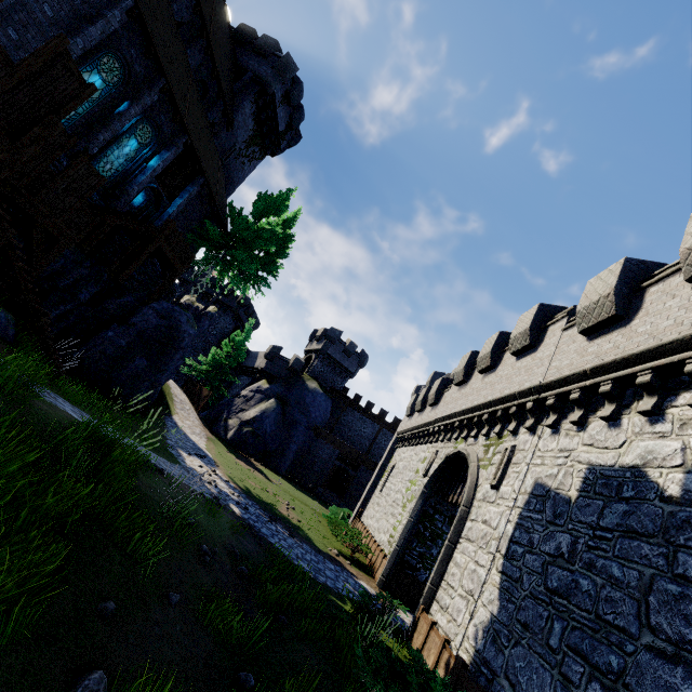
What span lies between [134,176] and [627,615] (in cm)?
2358

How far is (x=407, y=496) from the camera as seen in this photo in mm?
18875

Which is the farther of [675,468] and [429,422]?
[429,422]

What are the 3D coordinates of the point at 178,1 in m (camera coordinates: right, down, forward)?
(-8.78, -18.10, 18.19)

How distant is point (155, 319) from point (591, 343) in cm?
1979

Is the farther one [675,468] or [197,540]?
[197,540]

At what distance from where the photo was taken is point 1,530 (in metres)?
3.54

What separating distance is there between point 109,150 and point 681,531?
22.9m

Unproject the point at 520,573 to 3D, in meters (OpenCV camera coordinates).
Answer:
(3.95, 5.14, 7.82)

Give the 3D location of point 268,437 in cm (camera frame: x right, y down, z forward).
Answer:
(-745, 880, 3334)

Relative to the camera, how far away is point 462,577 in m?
9.79

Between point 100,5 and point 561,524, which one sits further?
point 100,5

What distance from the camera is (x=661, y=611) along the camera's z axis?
4887 millimetres

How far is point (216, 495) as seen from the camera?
12.9 m

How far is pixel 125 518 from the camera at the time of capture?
5.56 m

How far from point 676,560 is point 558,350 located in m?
6.72

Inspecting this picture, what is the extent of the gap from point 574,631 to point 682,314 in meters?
6.23

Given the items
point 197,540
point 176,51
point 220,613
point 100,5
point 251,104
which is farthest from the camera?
point 251,104

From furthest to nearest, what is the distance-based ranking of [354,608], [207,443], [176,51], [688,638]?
[207,443], [176,51], [354,608], [688,638]

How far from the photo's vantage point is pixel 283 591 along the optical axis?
830 centimetres

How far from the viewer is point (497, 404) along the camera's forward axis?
42.9 ft

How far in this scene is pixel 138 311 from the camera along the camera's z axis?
61.9 feet

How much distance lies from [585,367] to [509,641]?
6469 mm
